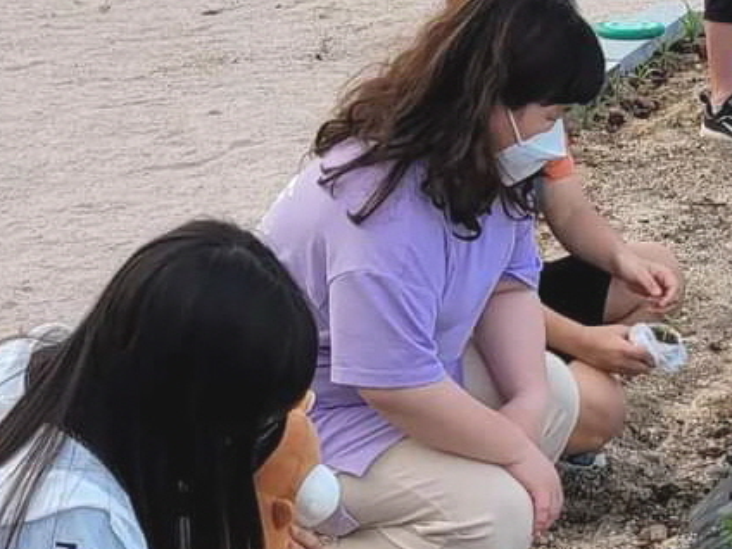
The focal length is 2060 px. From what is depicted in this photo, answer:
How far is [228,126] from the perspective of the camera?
6.19m

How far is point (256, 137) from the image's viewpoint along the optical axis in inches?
239

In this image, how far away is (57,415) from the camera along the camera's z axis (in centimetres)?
196

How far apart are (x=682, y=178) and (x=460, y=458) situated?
2.55 metres

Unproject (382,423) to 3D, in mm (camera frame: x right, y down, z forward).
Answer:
(23, 210, 2913)

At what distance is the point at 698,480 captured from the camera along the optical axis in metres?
3.56

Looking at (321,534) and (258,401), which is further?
(321,534)

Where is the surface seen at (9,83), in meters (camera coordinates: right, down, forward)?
(-1.17, -0.63, 6.85)

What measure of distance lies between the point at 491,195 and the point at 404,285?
189mm

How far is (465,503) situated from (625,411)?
0.82 metres

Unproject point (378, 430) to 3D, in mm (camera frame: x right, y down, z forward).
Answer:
(19, 219, 2911)

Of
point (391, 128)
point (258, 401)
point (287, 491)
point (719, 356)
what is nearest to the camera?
point (258, 401)

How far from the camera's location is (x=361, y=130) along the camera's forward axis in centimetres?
290

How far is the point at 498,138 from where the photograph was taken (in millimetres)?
2842

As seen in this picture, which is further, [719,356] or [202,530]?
[719,356]

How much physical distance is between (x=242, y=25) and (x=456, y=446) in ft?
16.2

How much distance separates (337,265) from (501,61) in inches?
14.0

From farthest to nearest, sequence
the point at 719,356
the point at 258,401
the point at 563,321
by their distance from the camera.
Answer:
the point at 719,356 → the point at 563,321 → the point at 258,401

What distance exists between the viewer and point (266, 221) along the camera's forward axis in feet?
9.70

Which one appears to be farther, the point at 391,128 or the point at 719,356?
the point at 719,356

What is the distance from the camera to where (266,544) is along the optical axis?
91.0 inches

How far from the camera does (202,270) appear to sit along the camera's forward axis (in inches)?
76.2

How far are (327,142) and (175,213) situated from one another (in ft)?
8.07
